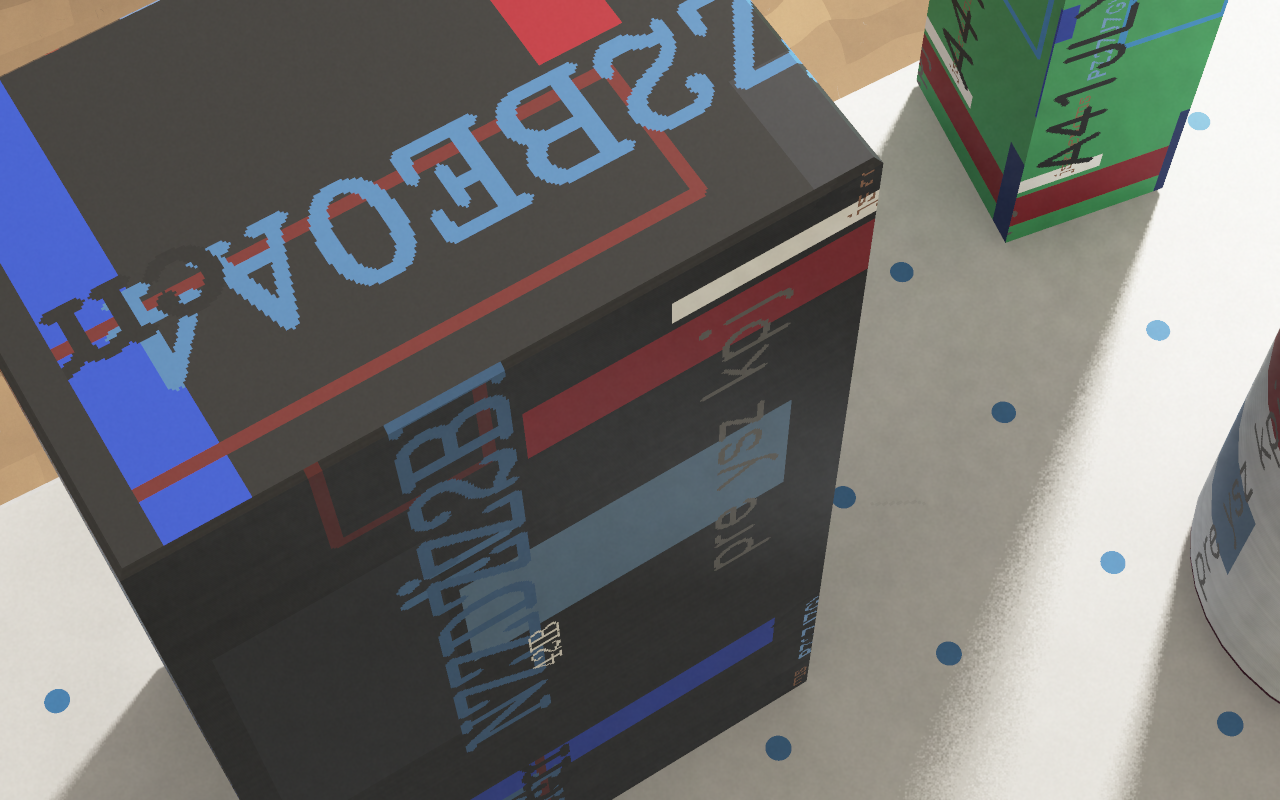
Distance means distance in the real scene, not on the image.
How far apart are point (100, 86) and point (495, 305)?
5.4 cm

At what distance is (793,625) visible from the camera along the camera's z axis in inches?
14.16

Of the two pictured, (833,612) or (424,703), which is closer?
(424,703)

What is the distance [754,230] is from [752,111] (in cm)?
1.5

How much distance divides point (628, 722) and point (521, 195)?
13.0 cm

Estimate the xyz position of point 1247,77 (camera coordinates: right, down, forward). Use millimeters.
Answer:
(121, -64, 448)

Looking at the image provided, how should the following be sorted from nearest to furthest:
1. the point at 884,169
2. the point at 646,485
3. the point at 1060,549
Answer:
the point at 646,485
the point at 1060,549
the point at 884,169

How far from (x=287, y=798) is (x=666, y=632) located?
6.3 cm

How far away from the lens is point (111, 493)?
22.8cm

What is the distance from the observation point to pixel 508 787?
343mm

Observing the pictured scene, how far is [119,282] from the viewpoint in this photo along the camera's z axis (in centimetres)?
24.0

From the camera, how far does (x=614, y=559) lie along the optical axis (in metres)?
0.294

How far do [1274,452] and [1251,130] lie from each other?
12.0 centimetres

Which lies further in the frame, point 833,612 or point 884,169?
point 884,169

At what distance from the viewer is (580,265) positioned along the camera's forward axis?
0.787ft

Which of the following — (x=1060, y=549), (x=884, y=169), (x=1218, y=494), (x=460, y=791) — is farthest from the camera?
(x=884, y=169)

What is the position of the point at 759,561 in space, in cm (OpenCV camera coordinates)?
(1.7, 2.4, 32.7)

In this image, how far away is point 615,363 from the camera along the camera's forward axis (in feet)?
0.815

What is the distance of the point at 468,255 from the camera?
0.790 ft

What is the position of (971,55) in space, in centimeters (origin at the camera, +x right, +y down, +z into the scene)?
(6.1, -6.3, 41.3)

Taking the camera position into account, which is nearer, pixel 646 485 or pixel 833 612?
pixel 646 485

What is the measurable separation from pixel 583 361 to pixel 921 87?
0.219m

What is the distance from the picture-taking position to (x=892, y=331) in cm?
42.2
